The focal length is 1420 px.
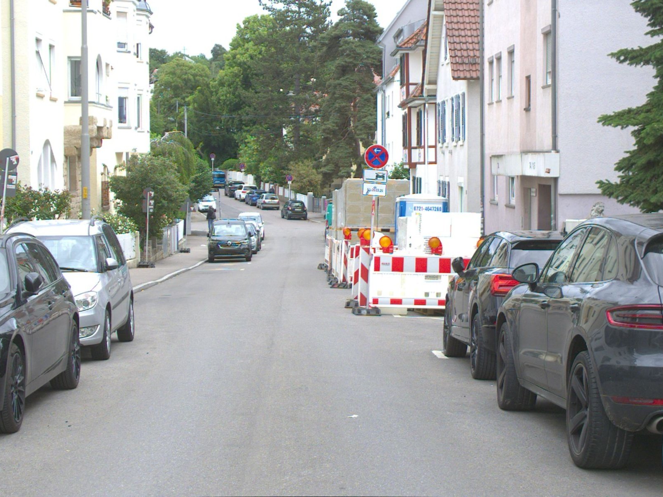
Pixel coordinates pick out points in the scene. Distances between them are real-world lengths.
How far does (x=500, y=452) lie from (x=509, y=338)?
8.01 ft

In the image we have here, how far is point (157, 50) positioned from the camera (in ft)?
219

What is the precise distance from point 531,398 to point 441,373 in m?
3.69

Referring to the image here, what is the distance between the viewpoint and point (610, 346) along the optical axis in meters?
8.52

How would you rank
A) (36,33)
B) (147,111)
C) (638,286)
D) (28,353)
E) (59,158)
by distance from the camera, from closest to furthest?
(638,286) < (28,353) < (36,33) < (59,158) < (147,111)

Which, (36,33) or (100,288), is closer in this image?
(100,288)

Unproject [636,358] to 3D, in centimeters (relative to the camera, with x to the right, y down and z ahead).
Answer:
(182, 66, 850)

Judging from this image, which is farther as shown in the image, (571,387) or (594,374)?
(571,387)

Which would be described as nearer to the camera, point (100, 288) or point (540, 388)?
point (540, 388)

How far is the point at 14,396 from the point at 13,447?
0.35 m

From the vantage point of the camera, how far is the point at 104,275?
16.2m

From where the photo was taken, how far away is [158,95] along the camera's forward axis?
66685 millimetres

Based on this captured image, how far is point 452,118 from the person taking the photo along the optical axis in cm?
5531

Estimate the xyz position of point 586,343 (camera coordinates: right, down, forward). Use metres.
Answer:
(1.64, 0.60, 9.15)

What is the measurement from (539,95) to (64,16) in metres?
17.4

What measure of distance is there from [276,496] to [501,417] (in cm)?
391

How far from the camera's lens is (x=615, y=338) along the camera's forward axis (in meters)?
8.60

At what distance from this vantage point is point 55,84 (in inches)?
1718

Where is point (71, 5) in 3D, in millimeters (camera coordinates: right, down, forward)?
(-8523, -7941, 46447)

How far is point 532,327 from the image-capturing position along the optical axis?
11053 millimetres

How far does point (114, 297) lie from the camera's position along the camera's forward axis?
1573 cm

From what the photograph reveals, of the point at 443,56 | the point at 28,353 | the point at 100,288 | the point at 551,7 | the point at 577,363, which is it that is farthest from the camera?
the point at 443,56

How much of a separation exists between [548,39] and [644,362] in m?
25.9
